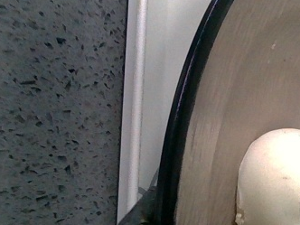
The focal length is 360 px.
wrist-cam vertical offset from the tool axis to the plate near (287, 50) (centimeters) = up by 1.3
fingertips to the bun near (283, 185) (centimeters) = 3.9
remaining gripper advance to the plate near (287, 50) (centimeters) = 8.4
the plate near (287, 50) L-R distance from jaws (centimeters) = right by 3.4
